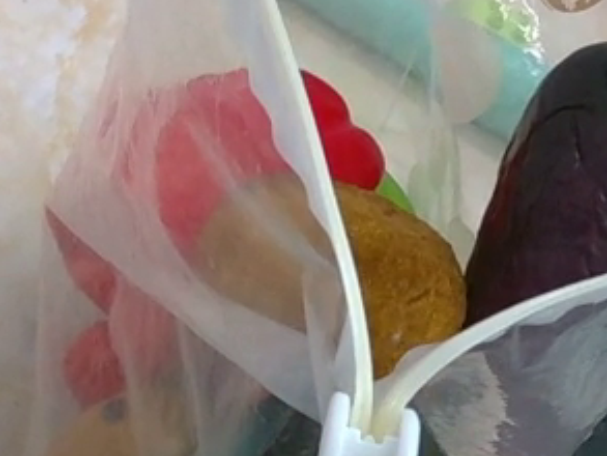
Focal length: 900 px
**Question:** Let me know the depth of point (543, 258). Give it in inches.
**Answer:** 7.3

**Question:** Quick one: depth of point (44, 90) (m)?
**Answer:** 0.389

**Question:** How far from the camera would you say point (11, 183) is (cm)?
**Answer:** 35.7

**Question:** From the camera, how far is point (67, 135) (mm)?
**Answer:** 380

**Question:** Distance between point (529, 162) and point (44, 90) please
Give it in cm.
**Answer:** 25.4

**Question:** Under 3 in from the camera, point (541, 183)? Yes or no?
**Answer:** No

